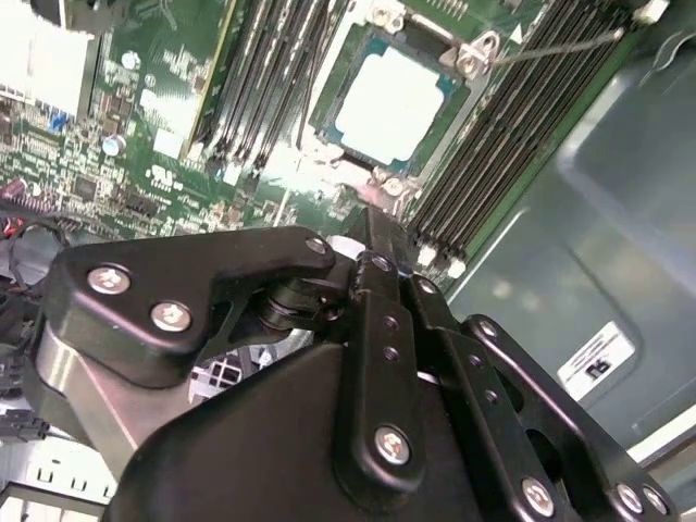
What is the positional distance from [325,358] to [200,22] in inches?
7.30

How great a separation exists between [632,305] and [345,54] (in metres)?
0.164

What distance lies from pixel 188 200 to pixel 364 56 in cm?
12.6

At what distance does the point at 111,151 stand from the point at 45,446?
0.551ft

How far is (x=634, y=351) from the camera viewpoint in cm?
14.9

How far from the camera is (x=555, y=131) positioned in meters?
0.225

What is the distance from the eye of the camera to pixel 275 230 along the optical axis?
0.365 ft

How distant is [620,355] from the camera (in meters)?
0.153

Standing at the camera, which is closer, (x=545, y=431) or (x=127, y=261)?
(x=127, y=261)

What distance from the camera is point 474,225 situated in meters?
0.250

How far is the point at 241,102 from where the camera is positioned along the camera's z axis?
21.6cm

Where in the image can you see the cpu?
(392, 98)

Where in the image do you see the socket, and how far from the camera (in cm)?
[467, 60], 20.2 cm

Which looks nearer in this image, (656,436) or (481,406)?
(481,406)

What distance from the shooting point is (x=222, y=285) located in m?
0.086

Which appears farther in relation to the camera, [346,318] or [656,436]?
[656,436]

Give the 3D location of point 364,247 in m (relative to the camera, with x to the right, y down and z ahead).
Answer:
(0.006, -0.004, 0.139)

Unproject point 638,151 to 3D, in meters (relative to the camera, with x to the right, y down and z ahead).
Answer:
(0.127, -0.047, 0.185)

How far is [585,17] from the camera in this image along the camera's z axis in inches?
7.68
